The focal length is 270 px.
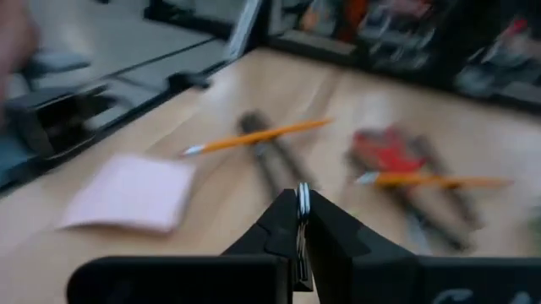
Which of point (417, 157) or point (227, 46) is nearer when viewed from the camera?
point (417, 157)

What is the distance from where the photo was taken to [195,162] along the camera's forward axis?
24.8 cm

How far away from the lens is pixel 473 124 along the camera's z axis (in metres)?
0.397

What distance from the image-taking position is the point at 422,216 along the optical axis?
8.60 inches

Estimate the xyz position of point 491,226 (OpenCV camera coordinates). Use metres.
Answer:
(0.190, 0.064, 0.233)

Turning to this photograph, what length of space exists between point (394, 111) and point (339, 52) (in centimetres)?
18.4

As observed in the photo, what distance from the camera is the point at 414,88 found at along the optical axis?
0.488 m

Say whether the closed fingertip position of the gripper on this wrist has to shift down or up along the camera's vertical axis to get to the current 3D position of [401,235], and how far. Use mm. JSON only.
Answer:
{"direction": "down", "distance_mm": 46}

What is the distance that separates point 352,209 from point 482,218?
12.1 cm

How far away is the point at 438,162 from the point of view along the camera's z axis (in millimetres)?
298

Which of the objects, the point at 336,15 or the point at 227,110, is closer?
the point at 227,110

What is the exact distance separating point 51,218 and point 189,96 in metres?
0.205

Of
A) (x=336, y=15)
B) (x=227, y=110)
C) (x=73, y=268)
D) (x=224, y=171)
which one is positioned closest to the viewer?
(x=73, y=268)

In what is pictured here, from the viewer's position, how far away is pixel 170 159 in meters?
0.247

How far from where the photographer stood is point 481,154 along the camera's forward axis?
0.331 m

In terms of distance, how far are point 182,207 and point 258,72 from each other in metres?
0.302

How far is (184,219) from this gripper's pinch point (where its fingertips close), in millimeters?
119

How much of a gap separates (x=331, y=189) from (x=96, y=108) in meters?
0.227

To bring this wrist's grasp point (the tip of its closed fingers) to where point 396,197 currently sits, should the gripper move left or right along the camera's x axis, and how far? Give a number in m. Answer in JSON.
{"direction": "right", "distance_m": 0.102}

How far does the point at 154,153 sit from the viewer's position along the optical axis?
0.251 m

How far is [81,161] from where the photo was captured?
0.749 ft

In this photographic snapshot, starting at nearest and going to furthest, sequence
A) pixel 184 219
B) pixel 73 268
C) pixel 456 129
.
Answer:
pixel 73 268 < pixel 184 219 < pixel 456 129

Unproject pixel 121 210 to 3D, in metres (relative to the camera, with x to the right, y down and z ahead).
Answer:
(-0.103, 0.040, 0.186)

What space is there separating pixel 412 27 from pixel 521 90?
0.223 meters

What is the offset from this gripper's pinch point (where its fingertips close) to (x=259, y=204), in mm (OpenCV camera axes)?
(-20, 23, 109)

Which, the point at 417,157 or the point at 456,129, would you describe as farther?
the point at 456,129

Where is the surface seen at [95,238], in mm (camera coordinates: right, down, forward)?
(-114, 56, 176)
